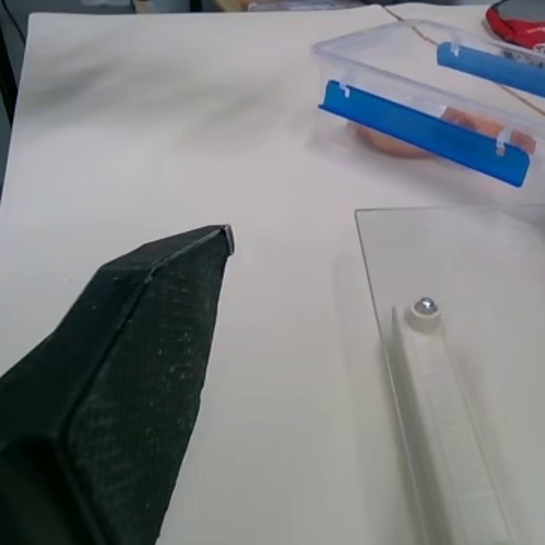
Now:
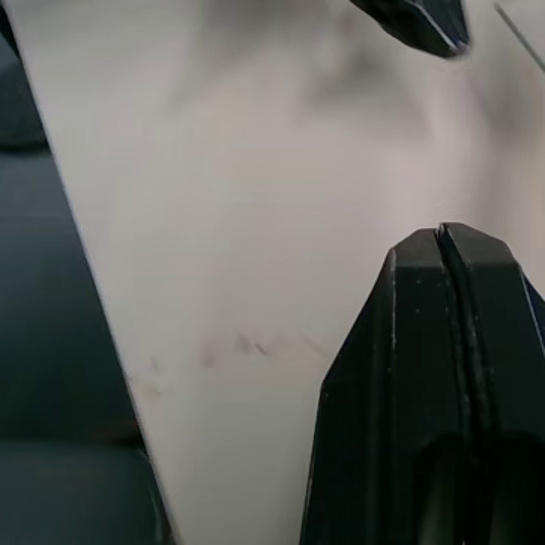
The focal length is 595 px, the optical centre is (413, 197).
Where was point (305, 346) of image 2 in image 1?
hidden
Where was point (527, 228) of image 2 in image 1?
[327, 395]
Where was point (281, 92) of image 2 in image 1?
hidden
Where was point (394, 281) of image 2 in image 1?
on the gripper
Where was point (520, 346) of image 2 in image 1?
on the gripper
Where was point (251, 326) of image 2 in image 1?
hidden
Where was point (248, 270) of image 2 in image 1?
hidden
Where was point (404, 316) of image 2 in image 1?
on the gripper
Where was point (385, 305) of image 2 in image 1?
on the gripper
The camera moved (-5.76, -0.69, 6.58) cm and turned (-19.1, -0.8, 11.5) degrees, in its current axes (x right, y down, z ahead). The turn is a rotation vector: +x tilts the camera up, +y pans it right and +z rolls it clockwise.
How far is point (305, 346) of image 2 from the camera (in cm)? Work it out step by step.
In image 1: hidden, so can't triangulate
Estimated depth ≈ 16.9 cm
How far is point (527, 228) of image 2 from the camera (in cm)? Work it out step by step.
In image 1: (327, 395)
Lens distortion: small
Corrected for the turn = (327, 395) rotated by (19.1, 0.8, -11.5) degrees = (360, 202)
Parallax in x = 360 − 527 = -167 px
Pixels from centre = 360 − 413 = -53 px
Depth = (focal length × move right − pixels from centre × move ahead) / parallax = (595 × (-5.76) − (-53) × 6.58) / (-167) = (-3427.2 − (-348.74)) / (-167) = -3078.46 / (-167) = 18.4 cm
